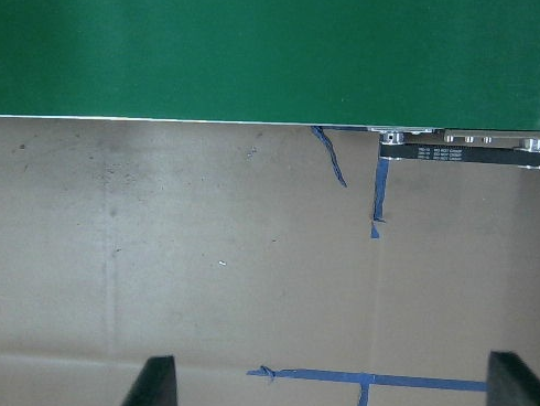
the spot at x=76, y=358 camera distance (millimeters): 517
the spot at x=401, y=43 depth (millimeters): 364
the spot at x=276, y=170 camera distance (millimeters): 462
